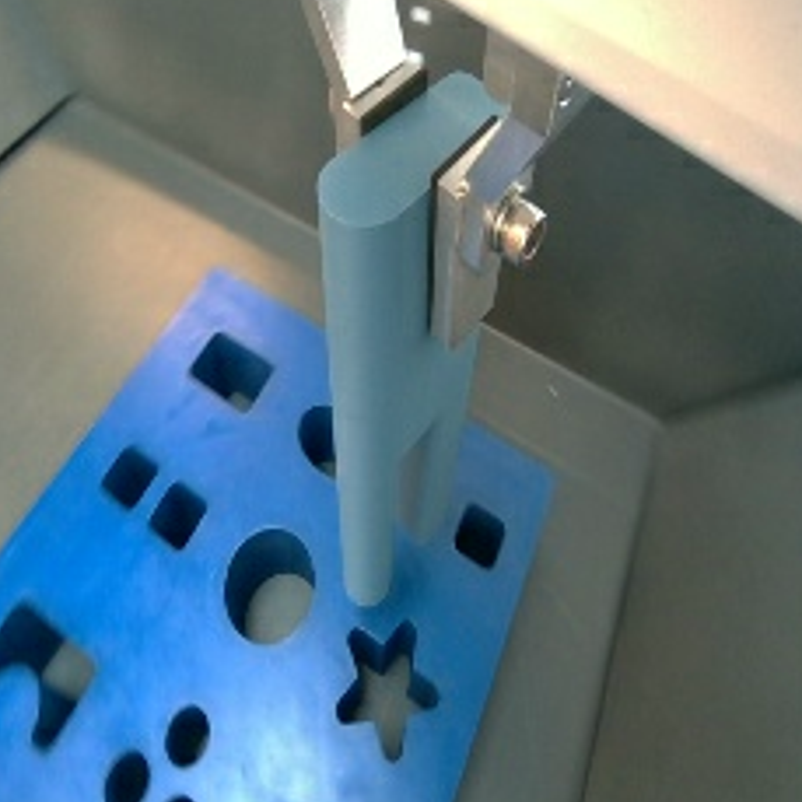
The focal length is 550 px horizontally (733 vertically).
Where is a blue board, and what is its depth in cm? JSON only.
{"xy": [208, 481], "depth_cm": 28.7}
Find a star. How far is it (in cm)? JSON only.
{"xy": [386, 688], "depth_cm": 29.1}
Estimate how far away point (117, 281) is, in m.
0.406
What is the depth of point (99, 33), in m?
0.435
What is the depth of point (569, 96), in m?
0.099
